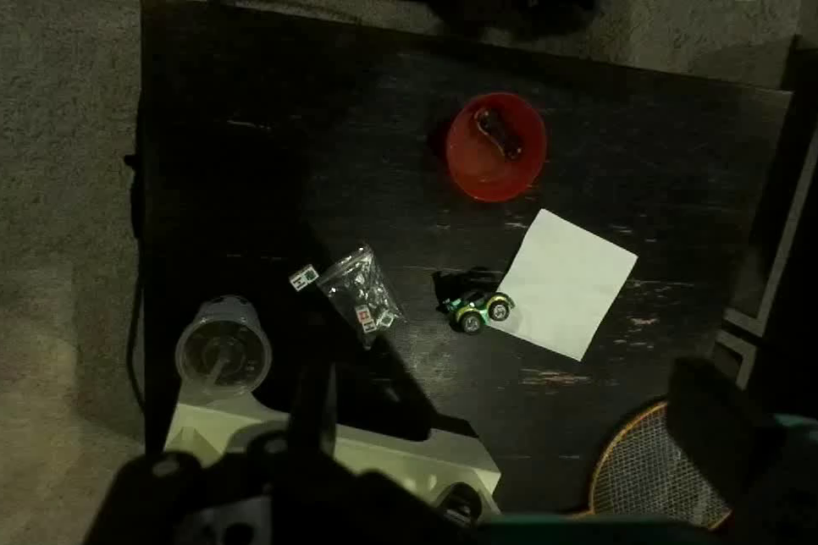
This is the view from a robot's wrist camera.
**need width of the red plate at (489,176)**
11.6 centimeters

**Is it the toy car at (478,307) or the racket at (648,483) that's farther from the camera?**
The racket

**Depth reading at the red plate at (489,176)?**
76.2 centimeters

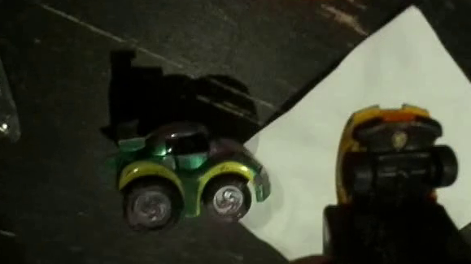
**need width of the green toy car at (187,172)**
5.0 centimeters

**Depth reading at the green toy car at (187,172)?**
31.0 centimeters

